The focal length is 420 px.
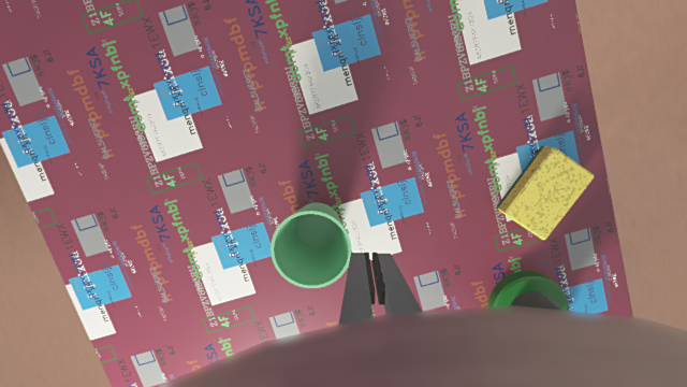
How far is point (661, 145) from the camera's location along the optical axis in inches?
44.27

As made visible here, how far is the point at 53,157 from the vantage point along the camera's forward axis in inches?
19.10

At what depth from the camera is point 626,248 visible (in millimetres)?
1180

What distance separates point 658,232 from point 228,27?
4.135 feet

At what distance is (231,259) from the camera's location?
1.667 feet

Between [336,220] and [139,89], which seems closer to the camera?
[336,220]

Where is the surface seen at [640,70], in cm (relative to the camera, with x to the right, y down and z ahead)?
(76.4, -31.6, 108.7)

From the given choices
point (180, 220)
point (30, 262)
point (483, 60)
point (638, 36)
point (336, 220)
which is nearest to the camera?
point (336, 220)

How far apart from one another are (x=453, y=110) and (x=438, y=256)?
172 mm

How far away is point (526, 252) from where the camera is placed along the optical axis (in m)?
0.505

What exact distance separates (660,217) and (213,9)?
1.264 metres

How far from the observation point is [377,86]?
1.536ft

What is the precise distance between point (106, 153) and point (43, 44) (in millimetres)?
131

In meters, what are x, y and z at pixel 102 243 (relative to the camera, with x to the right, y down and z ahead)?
(-0.288, 0.060, 0.505)

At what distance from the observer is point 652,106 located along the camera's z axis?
1.105m

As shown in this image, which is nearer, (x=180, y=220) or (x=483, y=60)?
(x=483, y=60)

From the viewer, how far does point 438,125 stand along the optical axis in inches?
18.75
